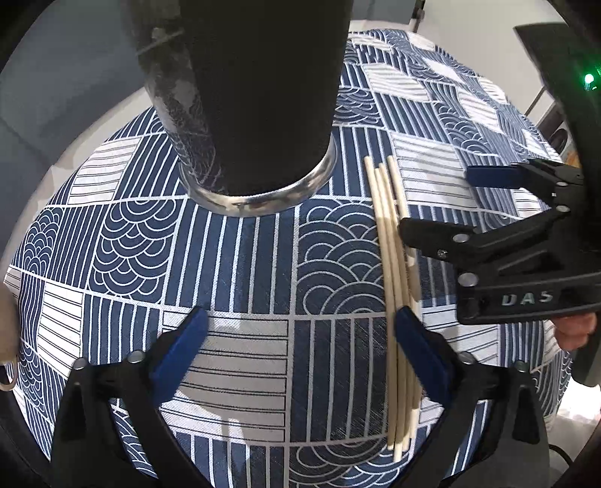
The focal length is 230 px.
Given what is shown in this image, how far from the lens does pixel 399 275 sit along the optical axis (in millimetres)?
125

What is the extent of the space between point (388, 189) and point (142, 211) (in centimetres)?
17.4

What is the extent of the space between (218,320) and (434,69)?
0.468 m

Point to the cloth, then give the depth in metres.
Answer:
(244, 263), 0.126 metres

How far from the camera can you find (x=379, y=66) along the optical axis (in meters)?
0.227

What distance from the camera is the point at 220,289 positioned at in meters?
0.120

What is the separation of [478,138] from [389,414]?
287mm

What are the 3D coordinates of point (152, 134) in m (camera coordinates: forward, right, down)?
(0.167, -0.137, -0.103)

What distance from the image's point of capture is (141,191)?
5.62 inches

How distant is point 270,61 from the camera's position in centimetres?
6.0

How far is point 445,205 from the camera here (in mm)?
148

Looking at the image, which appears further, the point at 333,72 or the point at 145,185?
the point at 145,185

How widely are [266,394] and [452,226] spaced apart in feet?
0.405

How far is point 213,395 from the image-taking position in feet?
0.320

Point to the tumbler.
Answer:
(259,113)

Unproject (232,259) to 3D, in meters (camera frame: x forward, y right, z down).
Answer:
(0.127, -0.037, 0.008)

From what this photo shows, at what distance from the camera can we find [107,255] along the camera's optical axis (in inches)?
4.83

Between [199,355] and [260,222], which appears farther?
[260,222]
